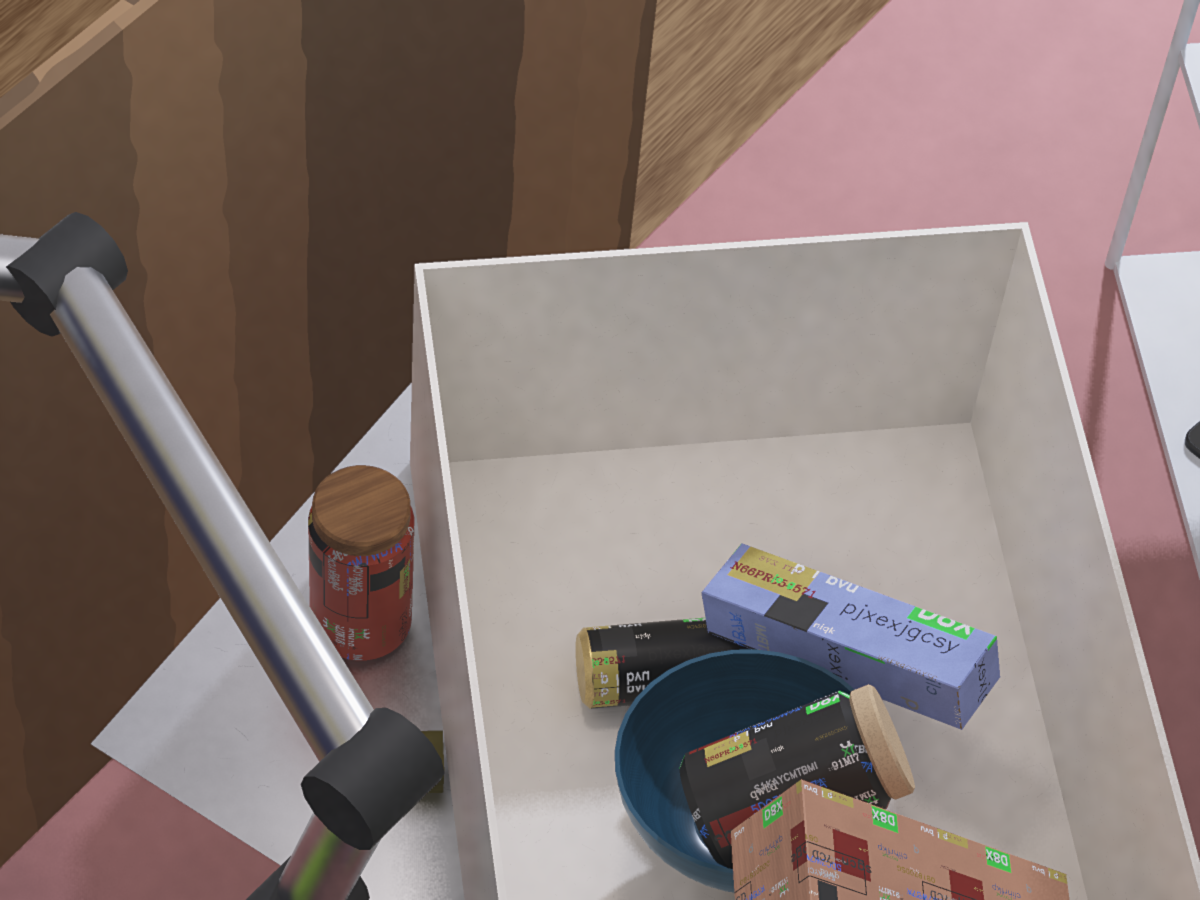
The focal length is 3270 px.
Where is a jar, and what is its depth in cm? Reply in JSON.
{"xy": [791, 753], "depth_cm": 194.6}
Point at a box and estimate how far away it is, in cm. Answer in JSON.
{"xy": [853, 634], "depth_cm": 205.4}
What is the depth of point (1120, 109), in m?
2.486
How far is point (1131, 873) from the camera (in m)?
1.987
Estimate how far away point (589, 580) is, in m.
2.207
